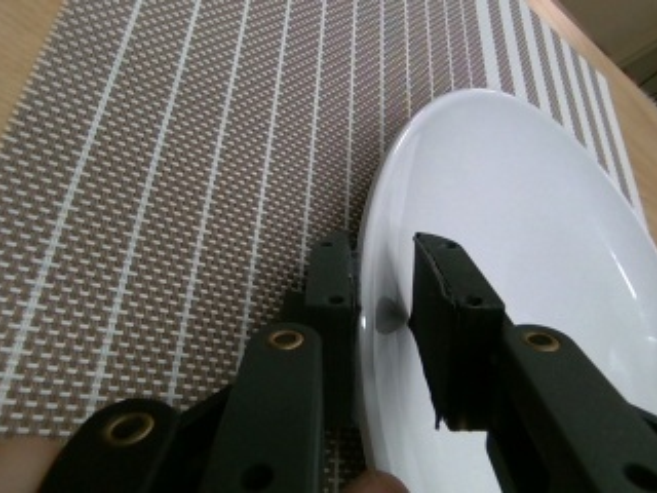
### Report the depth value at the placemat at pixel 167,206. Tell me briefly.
Around 0.095 metres.

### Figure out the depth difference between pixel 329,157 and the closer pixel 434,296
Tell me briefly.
Around 0.046 metres, I think.

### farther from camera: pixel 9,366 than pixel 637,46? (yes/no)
No.

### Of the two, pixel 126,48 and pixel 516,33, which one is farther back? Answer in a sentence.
I think pixel 516,33.

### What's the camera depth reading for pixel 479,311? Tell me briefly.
0.070 metres, roughly.

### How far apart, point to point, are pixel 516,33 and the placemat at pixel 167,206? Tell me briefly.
Just about 0.227 metres.

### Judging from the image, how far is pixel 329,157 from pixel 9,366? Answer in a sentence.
My estimate is 0.087 metres.

